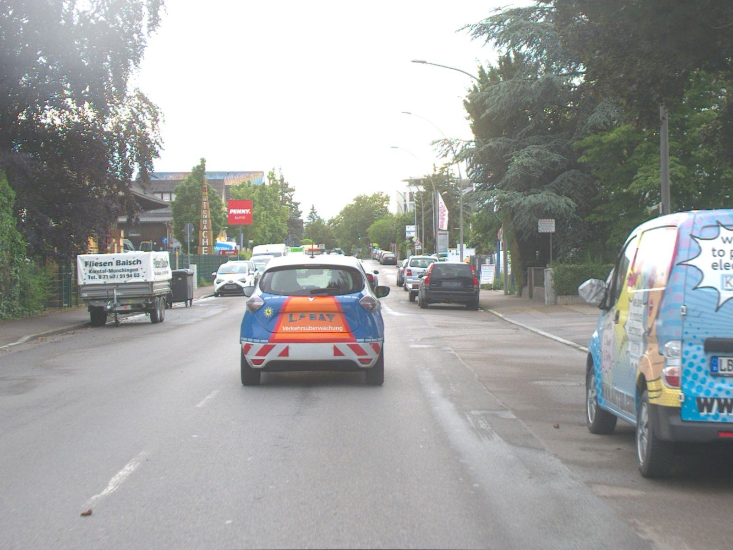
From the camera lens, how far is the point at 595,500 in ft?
32.2

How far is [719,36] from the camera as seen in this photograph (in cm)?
1715

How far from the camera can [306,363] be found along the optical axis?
17599 mm

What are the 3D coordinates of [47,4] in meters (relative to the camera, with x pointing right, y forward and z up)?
(-9.05, 44.46, 7.62)

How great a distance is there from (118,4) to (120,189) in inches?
211

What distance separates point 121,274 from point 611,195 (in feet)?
62.9

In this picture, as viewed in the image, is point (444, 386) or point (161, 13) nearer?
point (444, 386)

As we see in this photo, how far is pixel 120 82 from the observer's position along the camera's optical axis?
44485mm

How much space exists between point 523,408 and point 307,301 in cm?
330

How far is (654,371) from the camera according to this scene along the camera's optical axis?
10.8 metres

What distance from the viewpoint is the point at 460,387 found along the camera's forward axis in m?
17.7

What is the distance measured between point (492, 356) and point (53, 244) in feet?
77.4

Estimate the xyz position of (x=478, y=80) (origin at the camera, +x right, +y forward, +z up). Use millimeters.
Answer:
(4022, 56077, 6902)

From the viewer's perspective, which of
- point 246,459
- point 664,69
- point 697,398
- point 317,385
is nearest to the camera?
point 697,398

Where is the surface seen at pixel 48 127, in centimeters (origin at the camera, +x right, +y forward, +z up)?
(-903, 4450, 417)

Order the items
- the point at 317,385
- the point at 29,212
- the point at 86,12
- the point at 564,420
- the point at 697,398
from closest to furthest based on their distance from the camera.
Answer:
the point at 697,398, the point at 564,420, the point at 317,385, the point at 29,212, the point at 86,12

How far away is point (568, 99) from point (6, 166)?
20357mm

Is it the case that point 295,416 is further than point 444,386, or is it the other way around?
point 444,386

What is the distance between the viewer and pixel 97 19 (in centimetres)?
4751

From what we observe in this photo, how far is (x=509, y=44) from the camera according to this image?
50.6m

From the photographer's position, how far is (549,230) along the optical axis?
5496 centimetres

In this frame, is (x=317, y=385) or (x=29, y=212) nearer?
(x=317, y=385)

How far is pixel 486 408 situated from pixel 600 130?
40.2 m
